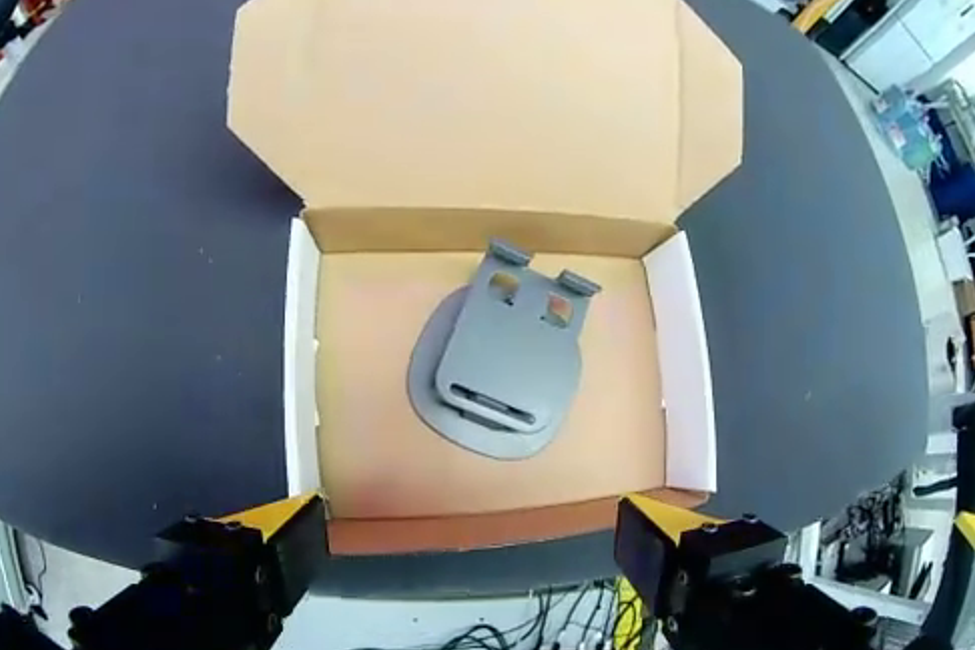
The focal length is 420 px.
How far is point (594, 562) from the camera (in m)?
0.203
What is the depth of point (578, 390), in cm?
21.5
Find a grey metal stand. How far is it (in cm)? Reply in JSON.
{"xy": [500, 370], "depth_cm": 19.0}
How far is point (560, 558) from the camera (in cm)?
20.1
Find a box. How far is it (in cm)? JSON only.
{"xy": [366, 404], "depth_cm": 19.9}
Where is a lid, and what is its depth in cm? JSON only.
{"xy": [480, 79], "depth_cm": 16.2}
